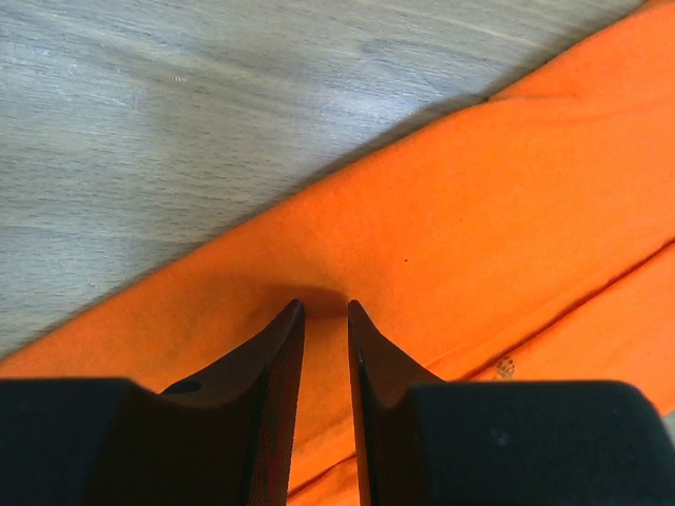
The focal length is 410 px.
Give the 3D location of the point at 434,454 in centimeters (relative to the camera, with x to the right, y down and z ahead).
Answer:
(0.7, 1.4, 3.0)

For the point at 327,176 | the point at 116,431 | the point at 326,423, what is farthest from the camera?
the point at 326,423

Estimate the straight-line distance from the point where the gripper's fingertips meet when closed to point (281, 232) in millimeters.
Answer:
32

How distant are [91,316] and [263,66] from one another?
3.76 inches

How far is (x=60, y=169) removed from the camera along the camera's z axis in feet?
0.39

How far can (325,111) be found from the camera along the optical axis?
0.437 feet

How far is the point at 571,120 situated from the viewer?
0.15 meters

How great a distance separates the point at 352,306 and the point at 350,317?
0.036ft

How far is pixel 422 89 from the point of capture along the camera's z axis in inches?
5.50

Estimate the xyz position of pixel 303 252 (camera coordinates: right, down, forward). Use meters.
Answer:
(-0.013, -0.002, 0.142)

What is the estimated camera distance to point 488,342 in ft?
0.58

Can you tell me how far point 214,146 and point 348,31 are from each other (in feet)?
0.18

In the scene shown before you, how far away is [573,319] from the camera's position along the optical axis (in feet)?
0.62

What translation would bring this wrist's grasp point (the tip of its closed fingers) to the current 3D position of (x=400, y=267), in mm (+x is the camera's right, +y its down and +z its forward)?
(29, -15, 5)

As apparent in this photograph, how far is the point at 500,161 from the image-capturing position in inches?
5.94

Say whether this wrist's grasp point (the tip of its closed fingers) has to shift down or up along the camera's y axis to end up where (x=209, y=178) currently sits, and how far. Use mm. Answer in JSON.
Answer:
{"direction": "up", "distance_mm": 44}

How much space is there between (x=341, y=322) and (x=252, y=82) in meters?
0.09

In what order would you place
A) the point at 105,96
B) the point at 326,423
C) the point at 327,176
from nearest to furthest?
1. the point at 105,96
2. the point at 327,176
3. the point at 326,423

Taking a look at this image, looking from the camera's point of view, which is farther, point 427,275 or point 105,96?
point 427,275

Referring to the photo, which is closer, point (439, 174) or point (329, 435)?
point (439, 174)

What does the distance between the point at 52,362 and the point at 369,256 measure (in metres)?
0.11

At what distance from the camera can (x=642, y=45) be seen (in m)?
0.15

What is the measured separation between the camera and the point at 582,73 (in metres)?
0.15

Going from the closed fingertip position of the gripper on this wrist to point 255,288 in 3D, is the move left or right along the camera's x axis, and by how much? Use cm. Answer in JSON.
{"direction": "left", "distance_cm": 2.3}

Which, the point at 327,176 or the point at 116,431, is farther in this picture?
the point at 327,176

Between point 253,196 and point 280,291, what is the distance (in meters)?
0.03

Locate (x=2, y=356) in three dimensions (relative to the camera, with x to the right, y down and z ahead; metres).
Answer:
(-0.107, 0.031, 0.130)
